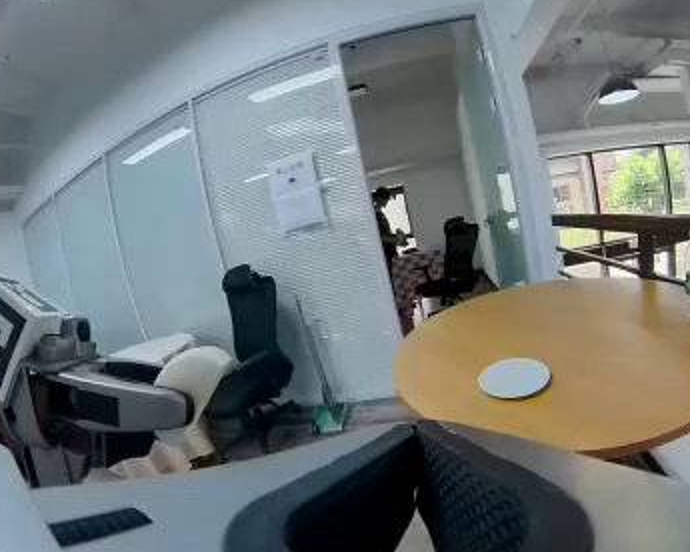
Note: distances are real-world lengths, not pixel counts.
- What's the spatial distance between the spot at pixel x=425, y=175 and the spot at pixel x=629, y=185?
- 4.1 metres
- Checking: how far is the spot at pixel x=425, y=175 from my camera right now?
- 4.3 metres
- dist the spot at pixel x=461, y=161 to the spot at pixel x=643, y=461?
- 4.3 metres
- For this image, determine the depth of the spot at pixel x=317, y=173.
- 1.9 metres
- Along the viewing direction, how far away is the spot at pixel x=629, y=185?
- 3.9 metres
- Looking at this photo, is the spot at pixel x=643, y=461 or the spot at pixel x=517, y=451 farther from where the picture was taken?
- The spot at pixel x=643, y=461
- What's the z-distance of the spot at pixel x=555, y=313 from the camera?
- 0.8 metres
